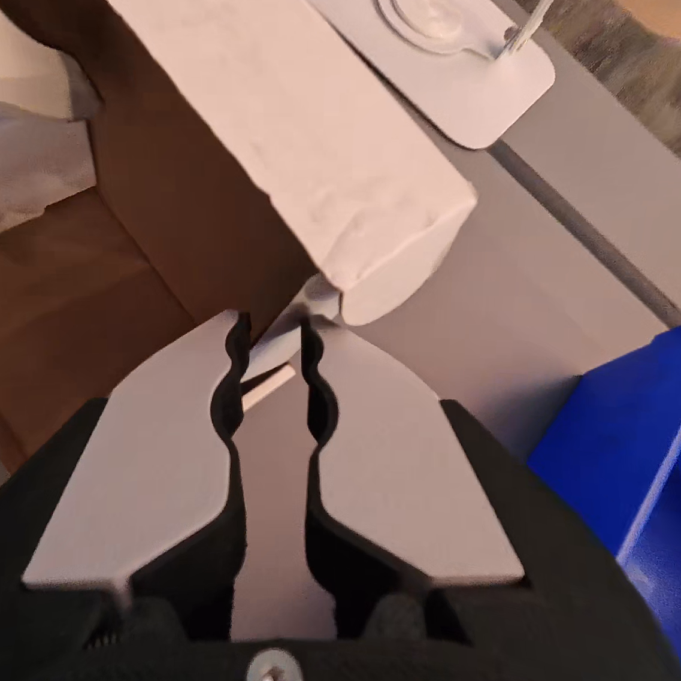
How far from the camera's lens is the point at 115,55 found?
4.67 inches

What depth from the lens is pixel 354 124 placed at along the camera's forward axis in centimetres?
11.5

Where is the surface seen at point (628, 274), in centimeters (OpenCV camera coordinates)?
(21.3, -5.0, 39.6)

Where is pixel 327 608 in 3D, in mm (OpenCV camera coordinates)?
(-8, 125, 225)

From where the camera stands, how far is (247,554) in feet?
0.72

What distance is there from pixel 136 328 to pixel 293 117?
15.7 cm

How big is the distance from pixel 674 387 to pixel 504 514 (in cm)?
20.1

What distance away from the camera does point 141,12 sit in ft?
0.35

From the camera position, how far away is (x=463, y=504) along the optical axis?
0.08 metres

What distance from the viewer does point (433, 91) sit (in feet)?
1.23

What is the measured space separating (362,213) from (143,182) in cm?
10.0

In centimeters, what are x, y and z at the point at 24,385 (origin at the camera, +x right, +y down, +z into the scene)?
(-14.4, 2.0, 20.2)

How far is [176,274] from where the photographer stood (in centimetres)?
21.4

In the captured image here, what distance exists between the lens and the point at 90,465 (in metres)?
0.08

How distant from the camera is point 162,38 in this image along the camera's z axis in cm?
10.6
